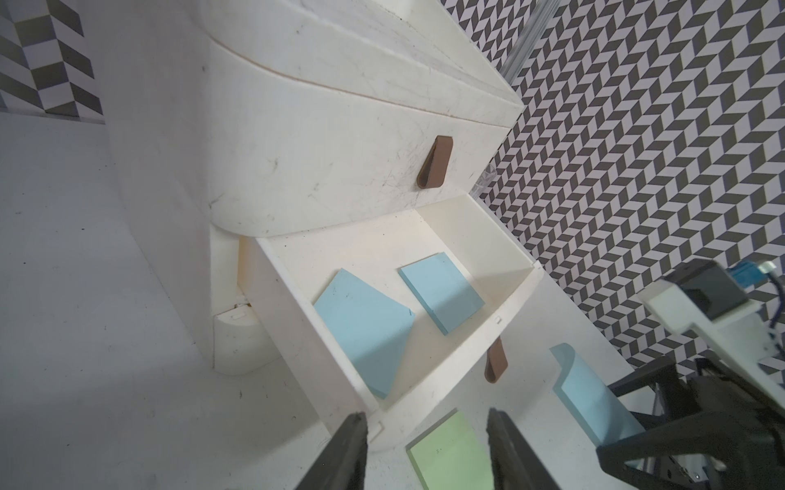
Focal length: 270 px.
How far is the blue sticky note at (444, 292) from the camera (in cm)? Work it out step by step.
Physical size ≈ 7.3 cm
Edge pixels: (420, 260), (465, 320)
Size in the image = √((465 - 420)² + (320 - 260)²) = 75 px
Distance from the camera = focal length · physical size / size in the image = 270 · 7.3 / 75 = 26.3 cm
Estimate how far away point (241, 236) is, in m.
0.143
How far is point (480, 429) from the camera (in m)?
0.312
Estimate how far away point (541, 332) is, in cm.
49.5
